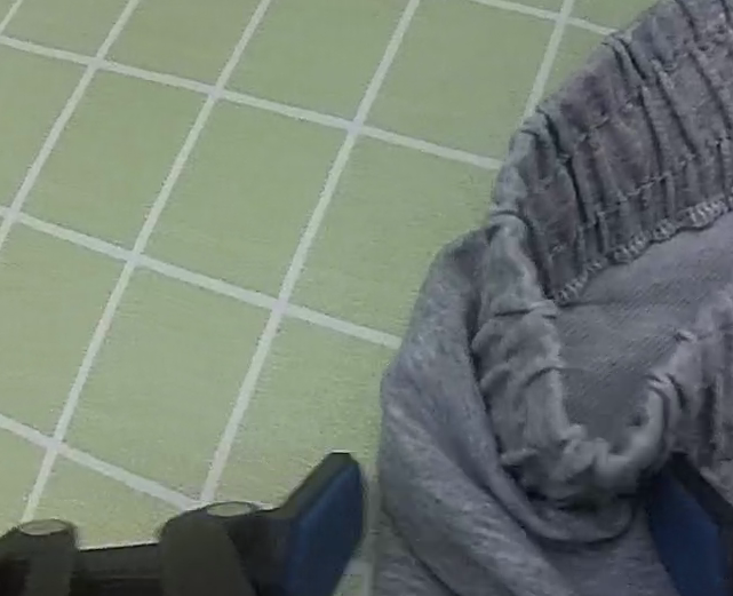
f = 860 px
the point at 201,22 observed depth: 8 in
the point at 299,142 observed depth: 8 in
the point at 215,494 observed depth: 7 in
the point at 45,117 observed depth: 8 in
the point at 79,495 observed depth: 7 in
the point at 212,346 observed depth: 7 in
